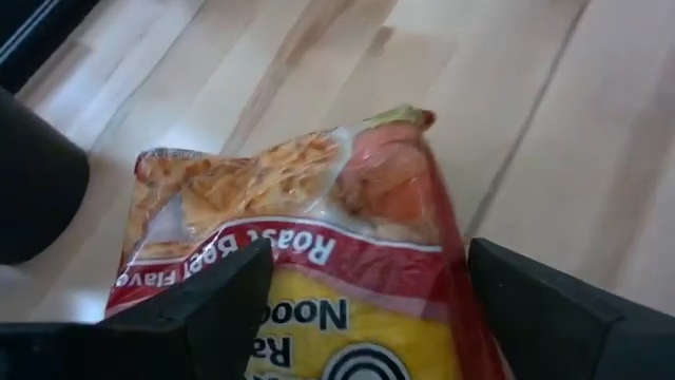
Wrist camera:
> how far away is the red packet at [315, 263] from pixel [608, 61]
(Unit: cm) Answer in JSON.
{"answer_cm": 14.0}
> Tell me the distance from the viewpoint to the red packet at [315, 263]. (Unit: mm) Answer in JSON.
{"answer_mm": 96}
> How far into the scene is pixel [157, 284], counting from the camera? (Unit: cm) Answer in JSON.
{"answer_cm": 11.5}
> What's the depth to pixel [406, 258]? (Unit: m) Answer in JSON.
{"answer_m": 0.093}
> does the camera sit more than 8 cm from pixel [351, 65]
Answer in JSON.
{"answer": true}
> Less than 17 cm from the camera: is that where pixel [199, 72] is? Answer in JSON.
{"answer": false}
